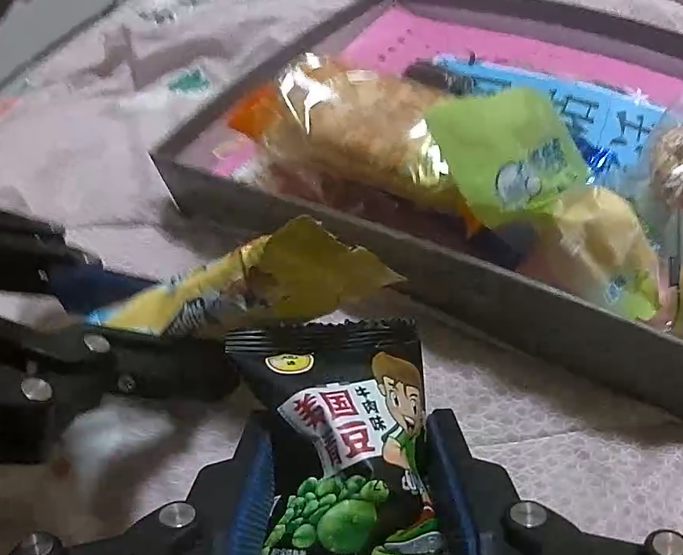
How much distance lies between the black green-pea packet at <345, 456> and the surface at <436, 281>, point to point?

7.2 centimeters.

camera to the shallow grey box at <517, 315> distance pls

13.5 centimeters.

How far is the black green-pea packet at <345, 456> from me, looking through this camera?

9.2 centimeters.

Would you say the surface at <436, 281> or the surface at <248, 227> is farther from the camera?

The surface at <248, 227>.

The surface at <179, 289> is how far from the camera?

13.2 centimeters.

Checking: how far is the surface at <326, 337> from my camera right now?

11.9 centimeters.

Distance of the surface at <616, 202> relative to the shallow grey box at <517, 315>?

4.7 centimeters.

